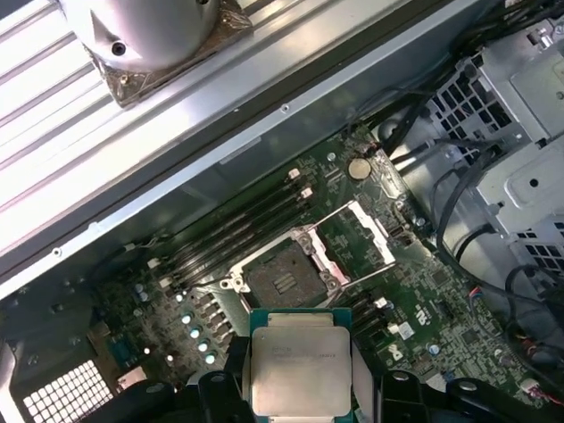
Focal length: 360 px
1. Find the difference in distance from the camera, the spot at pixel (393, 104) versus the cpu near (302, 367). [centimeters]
19.8
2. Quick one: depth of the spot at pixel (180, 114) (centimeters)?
36.2
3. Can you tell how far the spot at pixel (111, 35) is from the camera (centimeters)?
32.0
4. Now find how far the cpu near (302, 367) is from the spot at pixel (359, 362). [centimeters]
2.7
